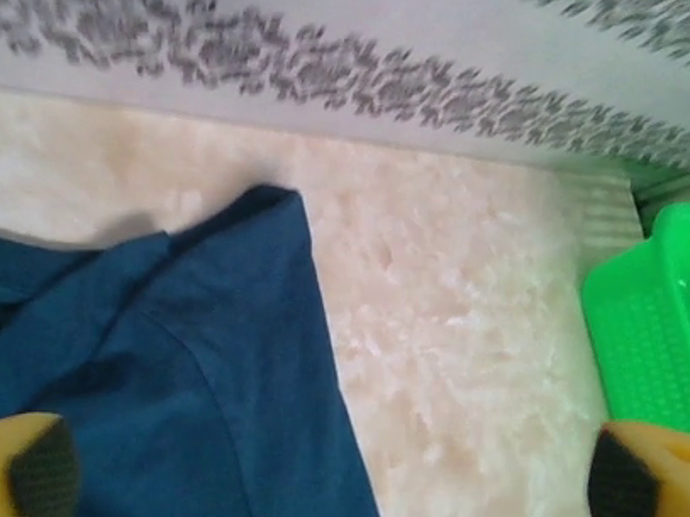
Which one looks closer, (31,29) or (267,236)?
(31,29)

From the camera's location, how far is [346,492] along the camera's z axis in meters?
0.376

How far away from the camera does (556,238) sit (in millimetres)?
589

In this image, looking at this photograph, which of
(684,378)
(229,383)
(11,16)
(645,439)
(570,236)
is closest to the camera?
(645,439)

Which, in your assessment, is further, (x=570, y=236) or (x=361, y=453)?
(x=570, y=236)

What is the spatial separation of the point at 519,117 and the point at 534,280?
0.143m

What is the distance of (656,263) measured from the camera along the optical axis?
0.509 metres

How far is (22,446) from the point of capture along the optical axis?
0.270 feet

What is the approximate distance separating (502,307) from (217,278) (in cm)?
24.8

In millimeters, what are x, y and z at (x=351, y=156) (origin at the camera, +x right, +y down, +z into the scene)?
(5, -70, 457)

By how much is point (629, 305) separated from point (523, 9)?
0.289 meters

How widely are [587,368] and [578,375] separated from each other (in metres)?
0.014

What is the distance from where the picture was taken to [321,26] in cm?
31.8

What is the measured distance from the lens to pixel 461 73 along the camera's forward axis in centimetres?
39.5

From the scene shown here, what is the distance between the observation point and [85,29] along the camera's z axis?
28.7cm

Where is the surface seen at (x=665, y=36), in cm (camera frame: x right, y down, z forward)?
(19.1, -13.2, 39.1)

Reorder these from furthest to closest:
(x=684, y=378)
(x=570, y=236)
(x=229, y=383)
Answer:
(x=570, y=236) → (x=684, y=378) → (x=229, y=383)

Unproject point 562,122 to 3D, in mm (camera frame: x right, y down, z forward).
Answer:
(165, -103, 504)

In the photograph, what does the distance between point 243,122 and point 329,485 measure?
215 mm

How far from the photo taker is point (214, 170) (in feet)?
1.263

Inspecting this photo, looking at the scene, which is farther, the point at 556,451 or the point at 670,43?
the point at 556,451

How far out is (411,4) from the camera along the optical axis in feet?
1.026

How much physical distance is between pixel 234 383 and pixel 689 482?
0.955 feet
